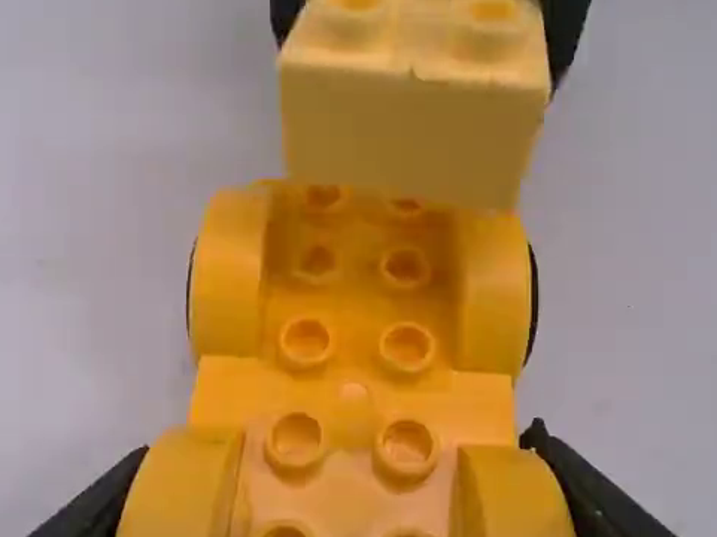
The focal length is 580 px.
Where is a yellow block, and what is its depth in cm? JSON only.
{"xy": [416, 84], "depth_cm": 6.7}
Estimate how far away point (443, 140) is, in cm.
7.2
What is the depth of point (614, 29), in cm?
19.9
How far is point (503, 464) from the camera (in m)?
0.08
